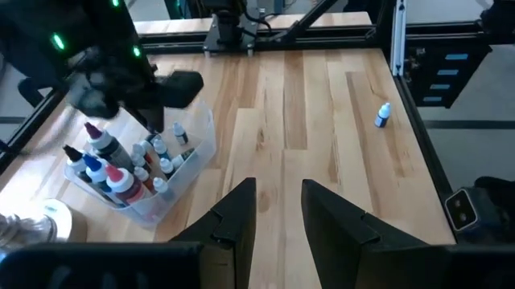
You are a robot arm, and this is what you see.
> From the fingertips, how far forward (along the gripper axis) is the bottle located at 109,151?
25.1 cm more.
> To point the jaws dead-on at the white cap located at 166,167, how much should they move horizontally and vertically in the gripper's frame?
You'd move 15.6 cm left and 11.3 cm down.
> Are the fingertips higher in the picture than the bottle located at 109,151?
No.
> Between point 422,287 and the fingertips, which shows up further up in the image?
The fingertips are further up in the image.
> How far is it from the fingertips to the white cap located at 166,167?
About 33.6 cm.
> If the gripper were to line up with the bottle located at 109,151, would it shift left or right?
Going by the photo, left.
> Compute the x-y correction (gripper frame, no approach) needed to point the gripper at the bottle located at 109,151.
Go 22.7 cm left and 7.8 cm down.
